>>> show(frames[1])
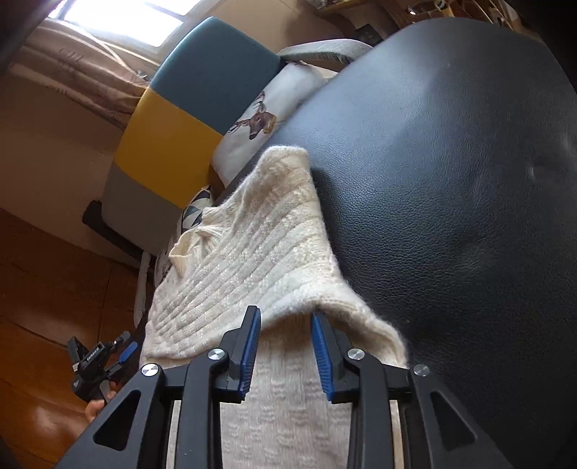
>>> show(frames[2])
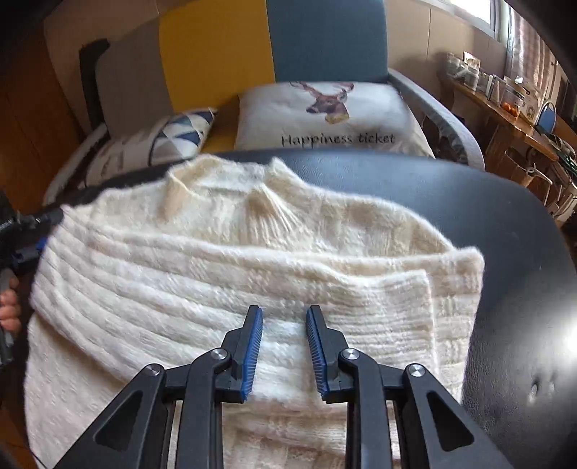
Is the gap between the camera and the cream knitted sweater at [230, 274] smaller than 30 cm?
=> yes
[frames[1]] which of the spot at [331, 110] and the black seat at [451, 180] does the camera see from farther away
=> the spot at [331, 110]
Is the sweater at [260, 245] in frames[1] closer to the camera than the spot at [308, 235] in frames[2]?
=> no
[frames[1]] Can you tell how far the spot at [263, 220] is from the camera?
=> around 19.6 cm
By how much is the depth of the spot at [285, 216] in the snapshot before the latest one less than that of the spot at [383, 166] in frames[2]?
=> 5.2 cm
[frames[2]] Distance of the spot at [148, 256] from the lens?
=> around 15.7 cm
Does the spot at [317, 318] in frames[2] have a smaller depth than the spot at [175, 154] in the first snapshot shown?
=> yes
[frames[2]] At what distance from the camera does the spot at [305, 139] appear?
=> around 46.7 cm
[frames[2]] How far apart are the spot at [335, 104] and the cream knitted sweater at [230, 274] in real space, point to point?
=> around 51.6 cm
